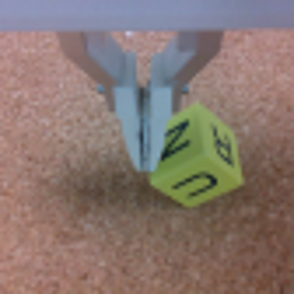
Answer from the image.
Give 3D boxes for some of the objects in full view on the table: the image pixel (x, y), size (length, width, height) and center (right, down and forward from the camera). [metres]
- yellow-green letter cube: [197, 166]; [0.049, 0.038, 0.045]; [0.026, 0.004, 0.195] m

